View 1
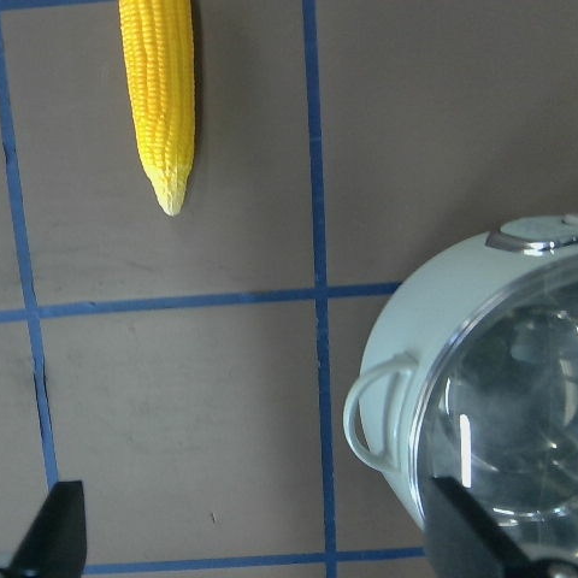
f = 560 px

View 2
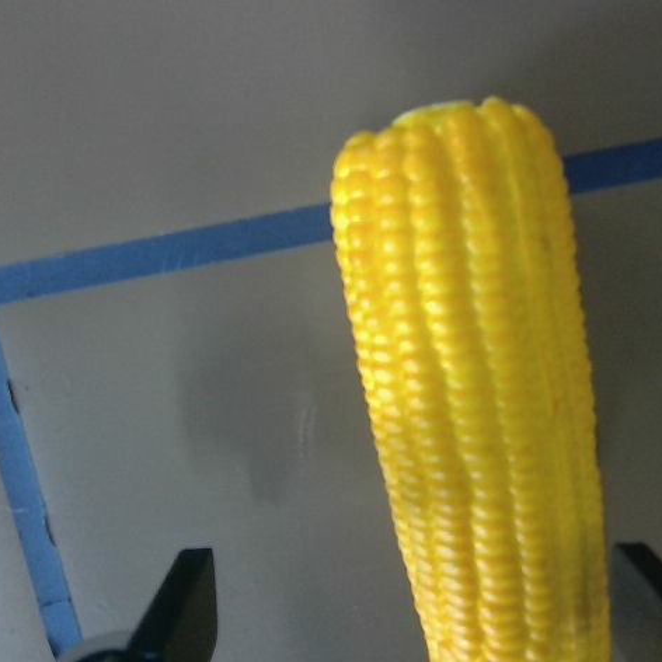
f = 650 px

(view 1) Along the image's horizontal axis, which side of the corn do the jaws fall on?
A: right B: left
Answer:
A
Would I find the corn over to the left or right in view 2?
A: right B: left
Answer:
A
